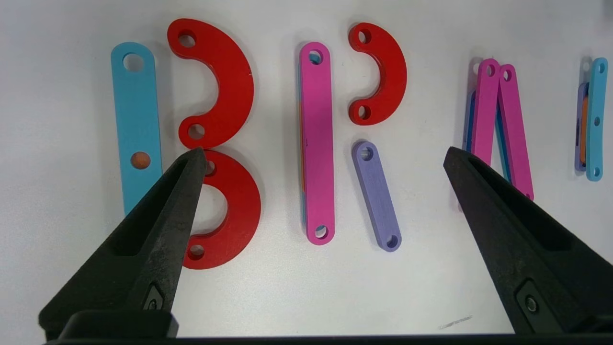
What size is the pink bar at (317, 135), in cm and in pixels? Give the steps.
Real span ≈ 13.2 cm
Edge pixels: (314, 42), (321, 244)
Span in pixels = √((321 − 314)² + (244 − 42)²) = 202 px
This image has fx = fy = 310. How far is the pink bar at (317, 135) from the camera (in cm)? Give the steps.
Depth = focal length × real span / span in pixels = 310 × 13.2 / 202 = 20.3 cm
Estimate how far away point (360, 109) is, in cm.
21.9
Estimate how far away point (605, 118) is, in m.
0.321
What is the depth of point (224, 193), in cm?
18.4
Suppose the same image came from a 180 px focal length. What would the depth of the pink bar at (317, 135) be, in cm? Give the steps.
Depth = focal length × real span / span in pixels = 180 × 13.2 / 202 = 11.8 cm
